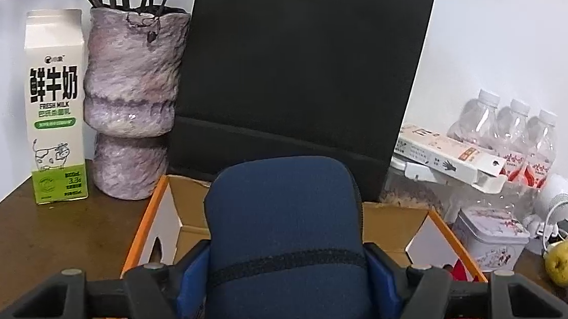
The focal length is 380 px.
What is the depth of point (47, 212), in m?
0.394
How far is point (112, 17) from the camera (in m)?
0.359
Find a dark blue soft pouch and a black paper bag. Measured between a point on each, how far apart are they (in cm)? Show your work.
Dark blue soft pouch: at (286, 229), depth ~ 13.4 cm
Black paper bag: at (301, 66), depth ~ 40.0 cm
Gap across the image ~ 12.2 cm
Depth gap = 40.0 - 13.4 = 26.6 cm
Distance = sqrt(gap across the image**2 + depth gap**2) = sqrt(12.2**2 + 26.6**2) = 29.3 cm
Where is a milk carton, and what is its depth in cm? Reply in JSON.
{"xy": [54, 107], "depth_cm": 37.2}
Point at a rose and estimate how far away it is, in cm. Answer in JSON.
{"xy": [462, 269], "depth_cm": 36.7}
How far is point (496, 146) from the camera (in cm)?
51.2
